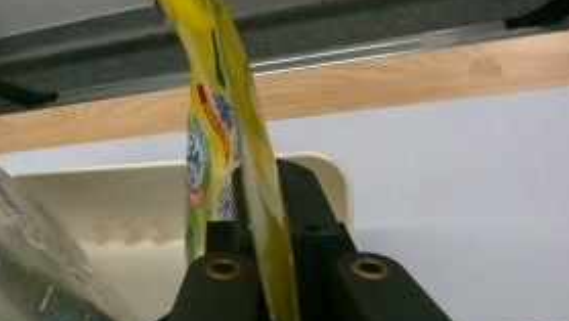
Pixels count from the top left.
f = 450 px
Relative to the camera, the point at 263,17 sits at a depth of 140.0 centimeters.
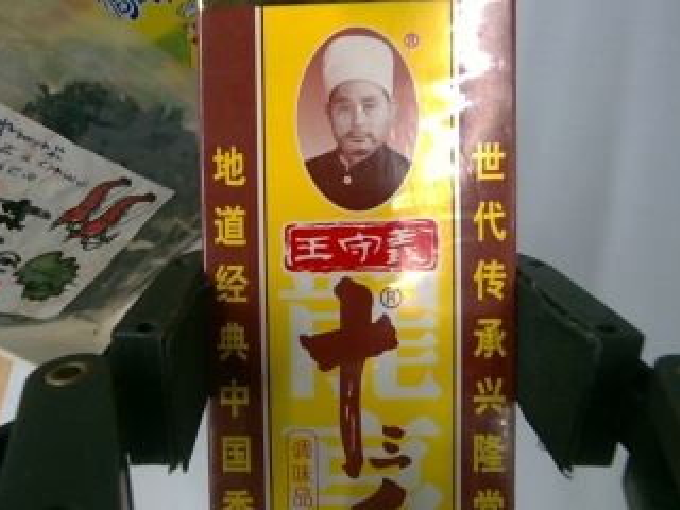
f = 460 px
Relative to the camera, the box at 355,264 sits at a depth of 7.9 centimeters.
